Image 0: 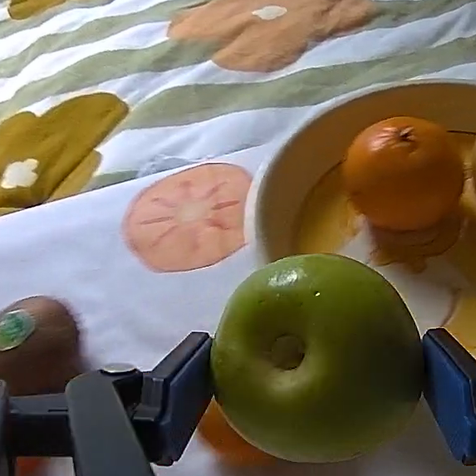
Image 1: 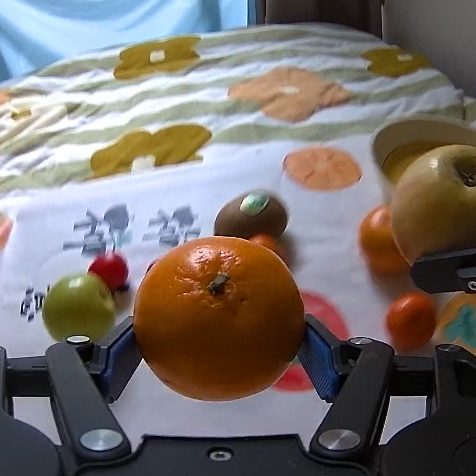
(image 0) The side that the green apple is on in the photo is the right.
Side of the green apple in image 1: left.
